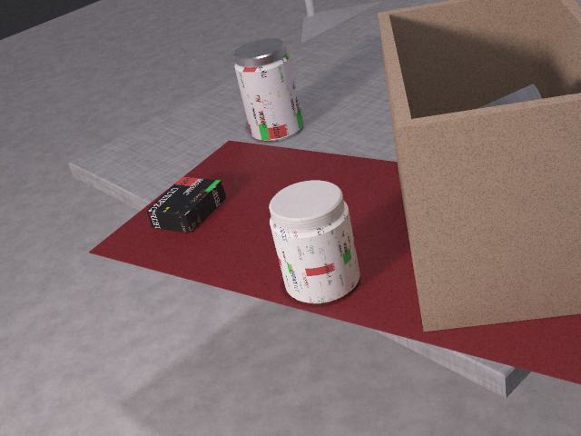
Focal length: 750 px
From the look of it, the spot at pixel [483, 264] is 676 mm from the camera.
The camera's distance to the box seen at [186, 204] comes out to 962 mm.
The estimated depth of the jar seen at [268, 89] from the camera is 1086 mm.
Comparing the spot at pixel [529, 309] with the spot at pixel [386, 96], the nearer to the camera is the spot at pixel [529, 309].
The spot at pixel [526, 386] lies at roughly 1641 mm from the camera.
The camera depth at the spot at pixel [463, 83] is 887 mm.
In this image, the depth of the spot at pixel [93, 389] is roughly 1905 mm.
